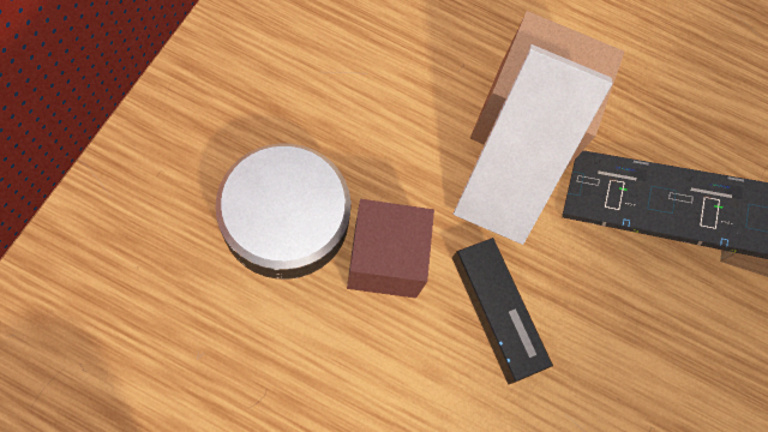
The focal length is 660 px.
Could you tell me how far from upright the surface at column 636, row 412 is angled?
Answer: ~90 deg.
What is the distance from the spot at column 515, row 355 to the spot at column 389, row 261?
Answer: ~0.101 m.
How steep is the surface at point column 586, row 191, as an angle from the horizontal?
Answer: ~16 deg.
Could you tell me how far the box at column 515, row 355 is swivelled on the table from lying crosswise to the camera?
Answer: ~68 deg.
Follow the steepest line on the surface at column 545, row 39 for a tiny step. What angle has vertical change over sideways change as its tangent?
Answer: ~0 deg.
